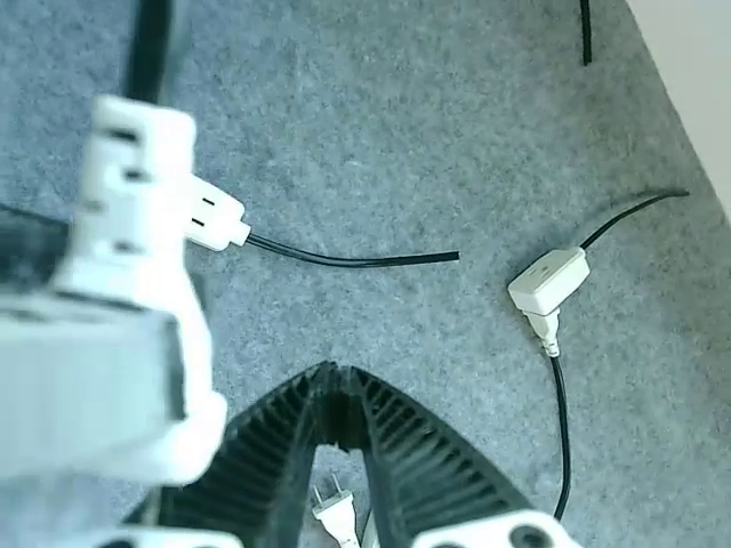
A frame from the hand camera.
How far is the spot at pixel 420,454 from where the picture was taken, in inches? 3.7 in
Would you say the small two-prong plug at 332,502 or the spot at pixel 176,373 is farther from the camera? the small two-prong plug at 332,502
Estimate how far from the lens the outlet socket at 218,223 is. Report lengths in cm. 26.6 cm
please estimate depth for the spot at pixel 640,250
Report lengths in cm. 39.7 cm
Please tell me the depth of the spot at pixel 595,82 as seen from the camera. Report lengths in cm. 37.7 cm
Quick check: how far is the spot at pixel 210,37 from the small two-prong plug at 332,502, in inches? 10.7 in
